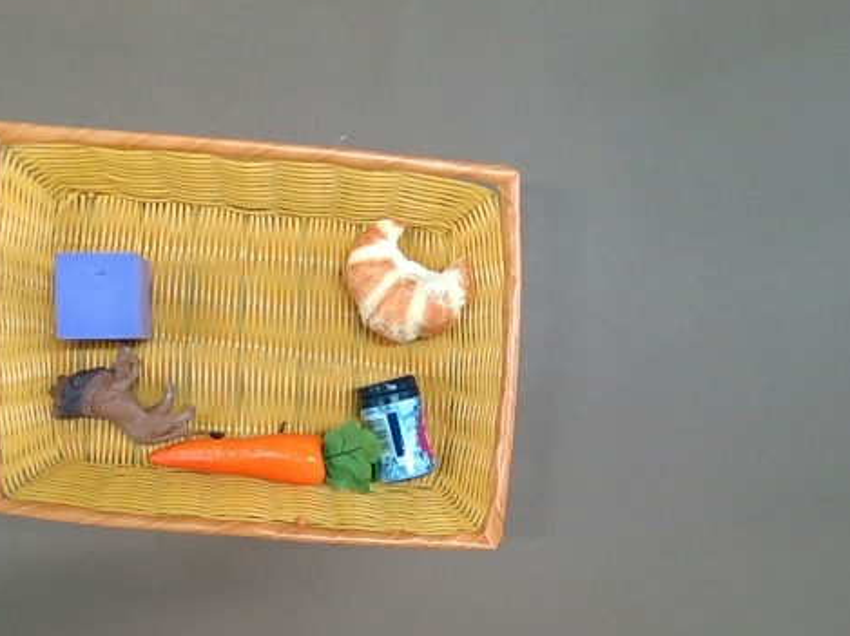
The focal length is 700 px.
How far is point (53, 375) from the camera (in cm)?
56.4
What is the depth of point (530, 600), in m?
0.60
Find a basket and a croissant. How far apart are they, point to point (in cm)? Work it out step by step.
Basket: pixel (247, 229), depth ≈ 56.9 cm
Croissant: pixel (408, 301), depth ≈ 52.9 cm
Difference in the image plane ≈ 14.2 cm
Depth difference = 56.9 - 52.9 = 4.0 cm
Straight-line distance = √(difference in the image plane² + depth difference²) = √(14.2² + 4.0²) = 14.8 cm
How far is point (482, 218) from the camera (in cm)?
53.6
